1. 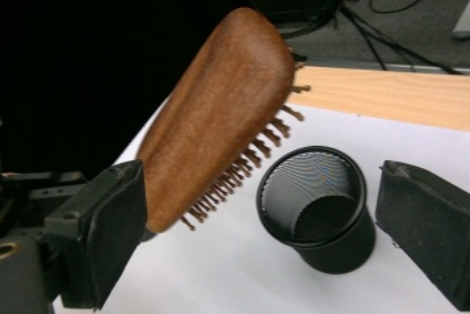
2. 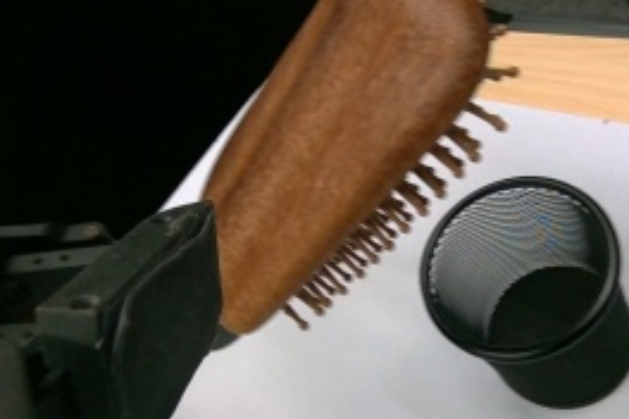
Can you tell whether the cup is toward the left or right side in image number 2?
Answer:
Right.
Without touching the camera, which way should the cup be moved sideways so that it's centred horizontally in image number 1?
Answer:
Left.
